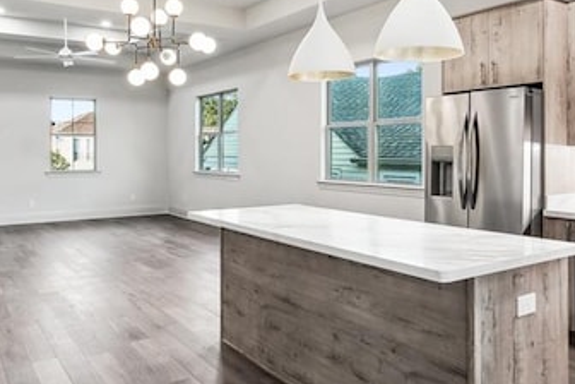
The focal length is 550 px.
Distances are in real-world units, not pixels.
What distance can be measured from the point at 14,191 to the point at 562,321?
9328mm

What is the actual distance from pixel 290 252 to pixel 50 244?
564 cm

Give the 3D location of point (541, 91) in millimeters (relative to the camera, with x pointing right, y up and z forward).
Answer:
(1776, 701, 3674)

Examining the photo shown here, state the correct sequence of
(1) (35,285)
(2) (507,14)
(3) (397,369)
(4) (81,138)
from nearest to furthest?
1. (3) (397,369)
2. (2) (507,14)
3. (1) (35,285)
4. (4) (81,138)

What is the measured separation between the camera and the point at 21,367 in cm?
344

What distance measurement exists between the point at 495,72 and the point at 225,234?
2290mm

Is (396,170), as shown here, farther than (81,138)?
No

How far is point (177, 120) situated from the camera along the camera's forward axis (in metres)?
10.6

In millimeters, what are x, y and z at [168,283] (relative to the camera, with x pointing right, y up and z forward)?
(-1135, -866, 5423)

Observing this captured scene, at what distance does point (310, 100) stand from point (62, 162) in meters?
5.57

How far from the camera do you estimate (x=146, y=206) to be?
10.9 metres

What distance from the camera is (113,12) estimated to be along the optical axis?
6.06 metres

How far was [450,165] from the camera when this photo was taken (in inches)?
163

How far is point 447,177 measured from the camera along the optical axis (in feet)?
13.8

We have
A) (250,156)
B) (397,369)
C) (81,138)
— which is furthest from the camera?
(81,138)

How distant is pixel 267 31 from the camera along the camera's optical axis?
6.84 metres

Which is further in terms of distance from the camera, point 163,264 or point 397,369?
point 163,264

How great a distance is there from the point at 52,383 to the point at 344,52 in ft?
8.15

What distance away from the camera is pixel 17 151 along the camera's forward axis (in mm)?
9608

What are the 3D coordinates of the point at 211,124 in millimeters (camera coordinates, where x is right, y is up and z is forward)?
(-1316, 1204, 9561)

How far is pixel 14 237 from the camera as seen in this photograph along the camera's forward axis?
8.26m

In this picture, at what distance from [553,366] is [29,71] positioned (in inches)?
378

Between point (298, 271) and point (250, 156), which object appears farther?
point (250, 156)
